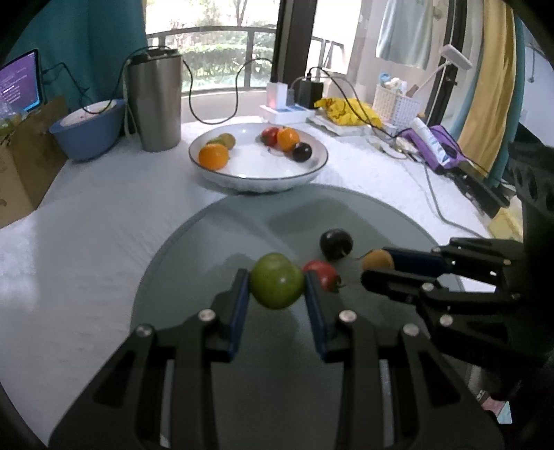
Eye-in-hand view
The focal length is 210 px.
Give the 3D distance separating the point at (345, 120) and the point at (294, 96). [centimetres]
13.7
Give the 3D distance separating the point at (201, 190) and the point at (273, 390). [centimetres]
20.7
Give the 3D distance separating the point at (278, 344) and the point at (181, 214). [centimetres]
15.0
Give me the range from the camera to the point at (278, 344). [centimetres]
12.4
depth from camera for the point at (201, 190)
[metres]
0.229
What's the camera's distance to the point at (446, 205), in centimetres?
26.5
